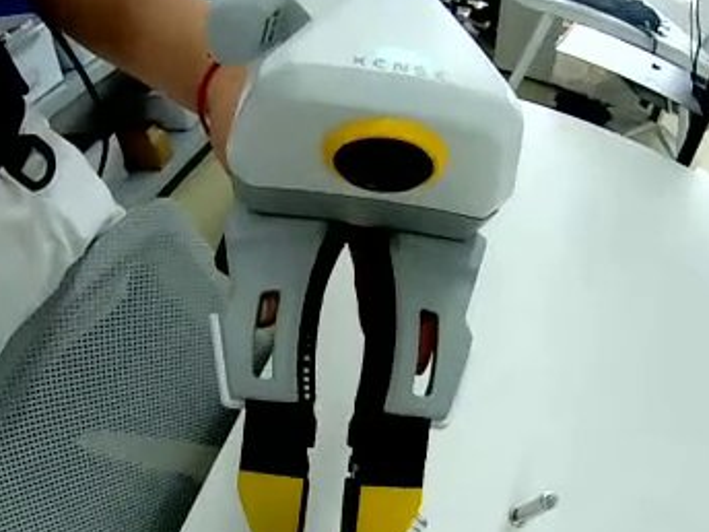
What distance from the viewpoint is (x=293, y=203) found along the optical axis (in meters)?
0.12

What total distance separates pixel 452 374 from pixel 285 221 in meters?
0.07

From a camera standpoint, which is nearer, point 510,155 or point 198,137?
point 510,155

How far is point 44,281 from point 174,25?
0.16 m

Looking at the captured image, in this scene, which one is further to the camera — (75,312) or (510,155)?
(75,312)

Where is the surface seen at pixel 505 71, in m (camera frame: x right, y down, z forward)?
(0.963, -1.274, 2.484)

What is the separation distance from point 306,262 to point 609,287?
0.39 metres

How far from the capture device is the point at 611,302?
0.39 metres

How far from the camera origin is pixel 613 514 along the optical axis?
0.26 meters

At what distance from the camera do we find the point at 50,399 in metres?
0.23

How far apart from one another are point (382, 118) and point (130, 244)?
0.797 feet

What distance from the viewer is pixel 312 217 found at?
13.5 centimetres

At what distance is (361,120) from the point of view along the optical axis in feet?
0.28

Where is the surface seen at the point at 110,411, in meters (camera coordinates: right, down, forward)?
(-0.172, 0.097, 0.261)

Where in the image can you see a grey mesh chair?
(23, 516)

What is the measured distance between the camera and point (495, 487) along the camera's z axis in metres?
0.28

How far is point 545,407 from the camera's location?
0.32 m
